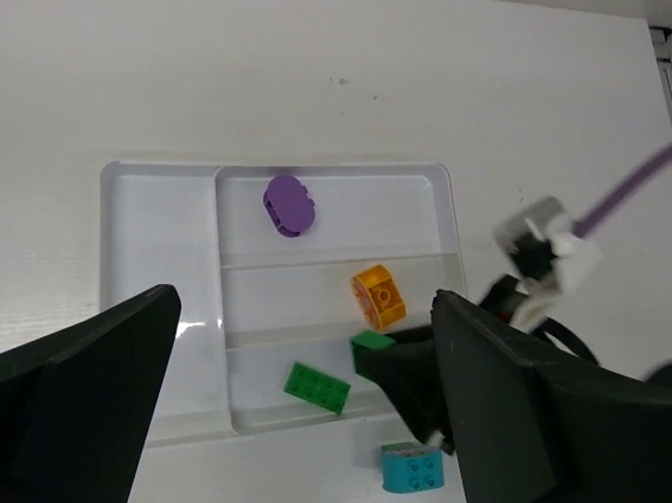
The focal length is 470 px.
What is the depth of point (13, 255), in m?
0.44
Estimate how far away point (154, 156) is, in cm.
49.1
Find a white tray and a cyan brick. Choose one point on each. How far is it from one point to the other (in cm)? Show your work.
White tray: pixel (160, 242), depth ≈ 47.6 cm
Cyan brick: pixel (413, 466), depth ≈ 44.3 cm
Difference across the image ≈ 33.2 cm
Depth difference = 47.6 - 44.3 = 3.3 cm
Total distance = sqrt(difference across the image^2 + depth difference^2) = sqrt(33.2^2 + 3.3^2) = 33.4 cm
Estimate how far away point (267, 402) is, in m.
0.47
